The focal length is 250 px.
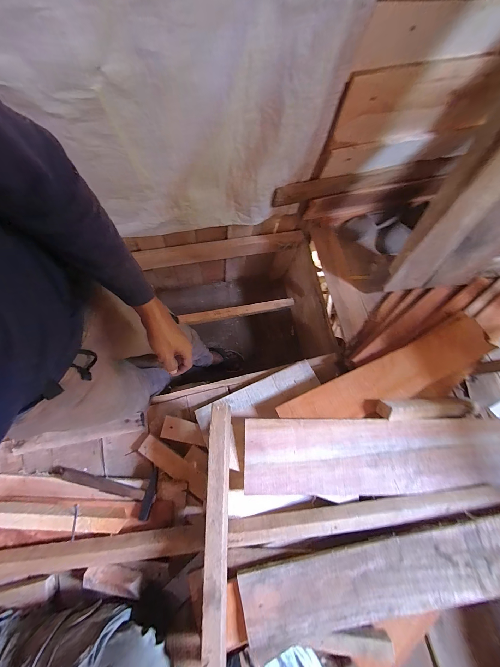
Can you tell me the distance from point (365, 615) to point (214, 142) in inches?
44.39

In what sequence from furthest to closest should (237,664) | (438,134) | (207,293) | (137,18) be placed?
1. (207,293)
2. (438,134)
3. (237,664)
4. (137,18)

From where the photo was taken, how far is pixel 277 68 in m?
0.47

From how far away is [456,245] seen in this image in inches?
26.06

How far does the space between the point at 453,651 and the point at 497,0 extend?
1.47 meters

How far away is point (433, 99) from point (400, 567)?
3.492 ft

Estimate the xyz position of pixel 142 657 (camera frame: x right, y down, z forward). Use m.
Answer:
(-0.197, 0.593, 0.457)

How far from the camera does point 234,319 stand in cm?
134.2

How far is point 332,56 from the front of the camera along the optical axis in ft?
1.51

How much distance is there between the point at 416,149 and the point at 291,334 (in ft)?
2.62

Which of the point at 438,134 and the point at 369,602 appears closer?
the point at 369,602

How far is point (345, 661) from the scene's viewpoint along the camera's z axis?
0.65 m

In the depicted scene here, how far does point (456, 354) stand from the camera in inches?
28.15

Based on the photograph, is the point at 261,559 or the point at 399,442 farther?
the point at 399,442

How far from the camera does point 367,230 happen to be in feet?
3.09

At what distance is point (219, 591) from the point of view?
1.603 feet

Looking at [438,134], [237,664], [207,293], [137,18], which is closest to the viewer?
[137,18]

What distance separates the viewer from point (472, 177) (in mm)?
499

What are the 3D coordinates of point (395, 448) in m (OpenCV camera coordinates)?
(0.381, 0.301, 0.653)

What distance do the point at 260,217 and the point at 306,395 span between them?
0.62m

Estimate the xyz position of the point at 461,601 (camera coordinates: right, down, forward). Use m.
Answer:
(0.445, 0.564, 0.526)

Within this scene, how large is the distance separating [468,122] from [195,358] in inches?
42.89

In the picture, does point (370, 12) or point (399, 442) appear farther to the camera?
point (399, 442)
